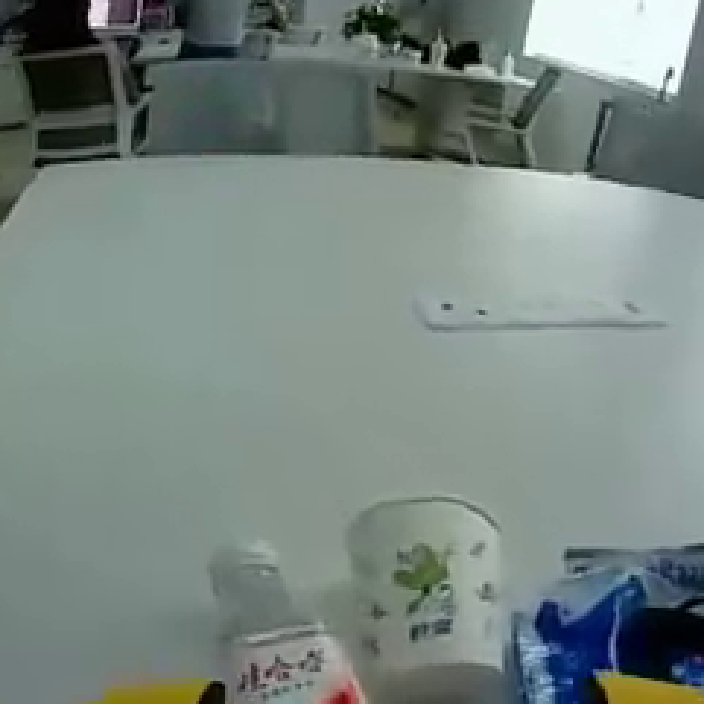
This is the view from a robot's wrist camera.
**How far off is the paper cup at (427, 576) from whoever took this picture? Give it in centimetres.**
It's roughly 24.6 cm from the lens.

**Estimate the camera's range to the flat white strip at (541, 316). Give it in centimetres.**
59.1 cm, roughly.

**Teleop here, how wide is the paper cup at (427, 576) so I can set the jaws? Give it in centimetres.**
Just about 6.5 cm.

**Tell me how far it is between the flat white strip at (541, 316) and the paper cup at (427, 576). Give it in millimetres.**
Straight line: 402 mm.

